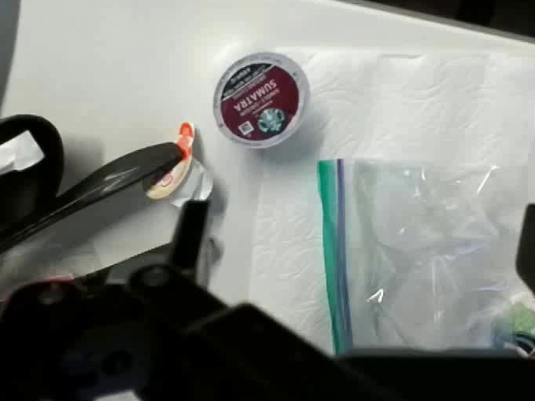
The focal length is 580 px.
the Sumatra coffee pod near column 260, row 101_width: 0.047 m.
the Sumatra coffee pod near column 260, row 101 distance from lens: 0.295 m.
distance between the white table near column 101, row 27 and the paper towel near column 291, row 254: 0.190 m.
